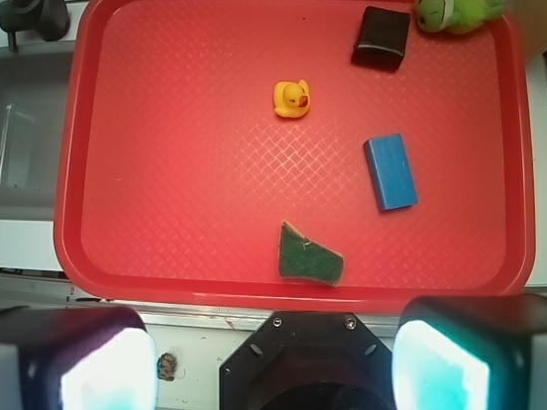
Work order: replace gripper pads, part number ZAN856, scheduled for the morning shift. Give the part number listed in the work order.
ZAN856

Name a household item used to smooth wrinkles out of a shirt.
A clothes iron

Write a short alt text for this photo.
A few small objects, including a toy duck and a block, lie spread out on a red tray beneath a robot gripper.

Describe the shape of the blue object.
A rectangular block

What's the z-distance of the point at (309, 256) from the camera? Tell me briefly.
24.6 centimetres or so.

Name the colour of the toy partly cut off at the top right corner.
Mostly green

